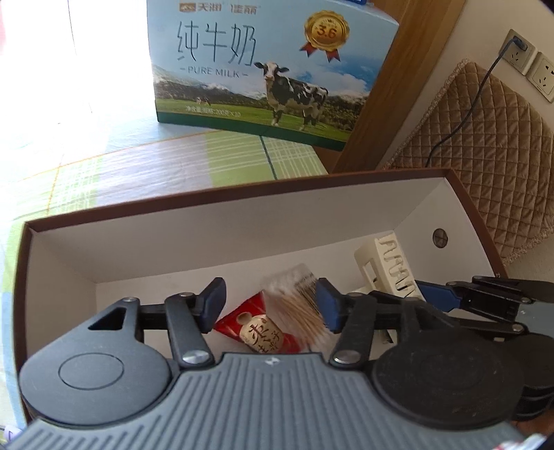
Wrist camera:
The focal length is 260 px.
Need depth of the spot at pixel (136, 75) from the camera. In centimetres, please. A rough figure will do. It's roughly 40 centimetres from the lens.
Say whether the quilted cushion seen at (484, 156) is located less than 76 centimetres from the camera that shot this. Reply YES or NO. YES
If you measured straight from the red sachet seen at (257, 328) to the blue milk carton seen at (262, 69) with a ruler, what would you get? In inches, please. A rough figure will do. approx 10 inches
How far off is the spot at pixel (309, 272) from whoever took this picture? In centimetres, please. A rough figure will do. Somewhere near 23 centimetres.
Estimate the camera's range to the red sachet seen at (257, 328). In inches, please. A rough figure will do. About 7 inches from the camera.
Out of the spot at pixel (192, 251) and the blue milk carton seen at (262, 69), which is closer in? The closer one is the spot at pixel (192, 251).
